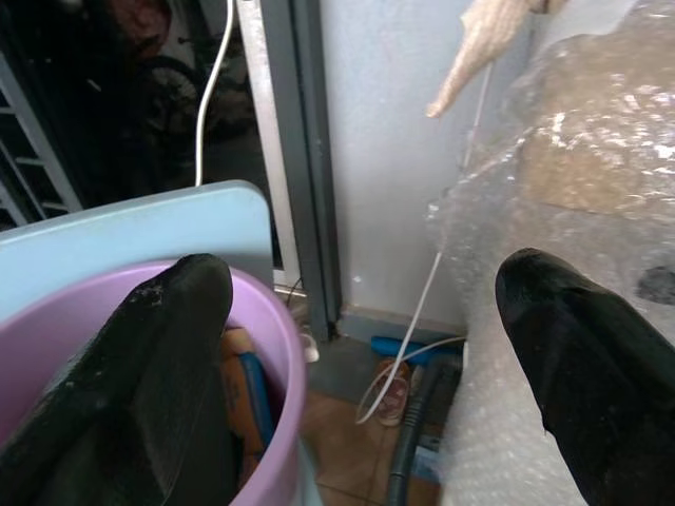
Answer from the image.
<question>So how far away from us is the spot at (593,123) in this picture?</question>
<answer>0.156 m.</answer>
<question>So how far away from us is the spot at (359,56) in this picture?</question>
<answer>0.704 m.</answer>
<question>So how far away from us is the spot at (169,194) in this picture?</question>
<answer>0.458 m.</answer>
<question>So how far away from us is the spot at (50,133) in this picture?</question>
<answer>0.986 m.</answer>
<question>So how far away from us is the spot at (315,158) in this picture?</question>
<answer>0.797 m.</answer>
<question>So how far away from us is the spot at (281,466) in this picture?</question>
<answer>0.293 m.</answer>
